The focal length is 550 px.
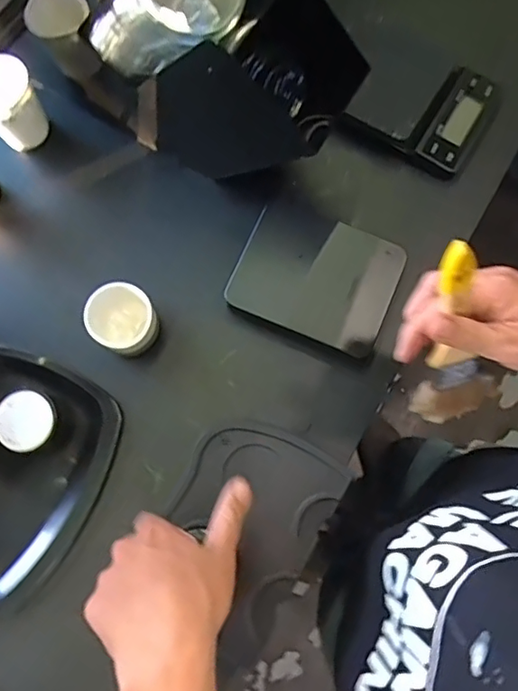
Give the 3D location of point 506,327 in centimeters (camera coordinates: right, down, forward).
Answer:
(17.1, -1.3, 37.8)

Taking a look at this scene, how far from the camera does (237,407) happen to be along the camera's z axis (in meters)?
0.560

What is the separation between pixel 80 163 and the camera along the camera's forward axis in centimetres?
64.2

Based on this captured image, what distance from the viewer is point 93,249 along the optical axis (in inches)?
25.07

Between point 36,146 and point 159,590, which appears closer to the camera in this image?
point 159,590

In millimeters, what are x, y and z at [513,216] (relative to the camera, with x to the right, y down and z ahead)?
(729, -368, 1564)

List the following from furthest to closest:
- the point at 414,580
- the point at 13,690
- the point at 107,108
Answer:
the point at 107,108 → the point at 13,690 → the point at 414,580

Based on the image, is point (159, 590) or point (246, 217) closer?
point (159, 590)

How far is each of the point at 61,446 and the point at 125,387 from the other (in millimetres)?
92

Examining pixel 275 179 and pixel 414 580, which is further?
pixel 275 179

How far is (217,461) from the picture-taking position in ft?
1.782

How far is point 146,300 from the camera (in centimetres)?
54.2

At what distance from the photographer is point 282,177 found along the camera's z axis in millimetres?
594

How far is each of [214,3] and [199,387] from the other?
13.49 inches

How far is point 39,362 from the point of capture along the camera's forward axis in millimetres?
573

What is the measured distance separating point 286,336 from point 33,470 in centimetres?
29.6

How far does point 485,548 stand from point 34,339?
0.480 metres

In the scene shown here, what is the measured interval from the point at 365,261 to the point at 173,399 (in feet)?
0.802

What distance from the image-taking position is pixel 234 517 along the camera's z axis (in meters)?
0.420

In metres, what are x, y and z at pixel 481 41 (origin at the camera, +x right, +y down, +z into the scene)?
(0.462, -0.633, 1.137)

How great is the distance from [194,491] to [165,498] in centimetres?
2.9

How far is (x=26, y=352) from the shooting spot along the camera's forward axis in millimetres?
584

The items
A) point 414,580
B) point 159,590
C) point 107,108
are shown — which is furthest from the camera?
point 107,108
